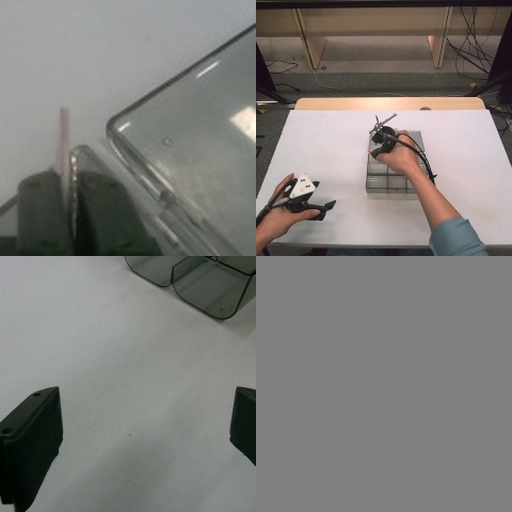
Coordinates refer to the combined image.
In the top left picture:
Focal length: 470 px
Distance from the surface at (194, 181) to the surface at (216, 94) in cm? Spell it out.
four centimetres
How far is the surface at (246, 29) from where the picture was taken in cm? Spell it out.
twenty-two centimetres
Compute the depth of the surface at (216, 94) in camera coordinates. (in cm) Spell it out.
twenty-one centimetres
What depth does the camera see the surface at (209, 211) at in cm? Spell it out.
eighteen centimetres
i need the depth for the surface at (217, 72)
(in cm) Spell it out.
twenty-one centimetres
